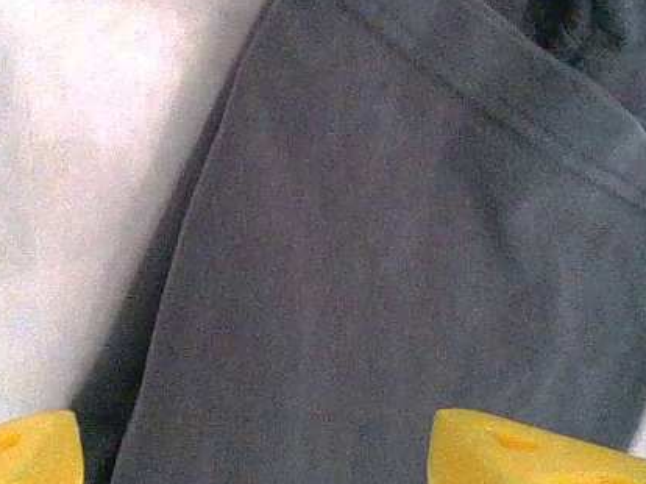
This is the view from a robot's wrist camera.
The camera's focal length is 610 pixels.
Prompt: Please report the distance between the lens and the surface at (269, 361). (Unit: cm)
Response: 18.7

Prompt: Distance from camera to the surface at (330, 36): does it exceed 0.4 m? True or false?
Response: false

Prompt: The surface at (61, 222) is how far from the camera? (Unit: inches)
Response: 6.0

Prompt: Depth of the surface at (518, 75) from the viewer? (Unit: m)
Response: 0.224

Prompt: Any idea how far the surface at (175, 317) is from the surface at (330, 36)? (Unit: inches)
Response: 3.7

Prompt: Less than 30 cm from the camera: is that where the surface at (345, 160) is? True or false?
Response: true

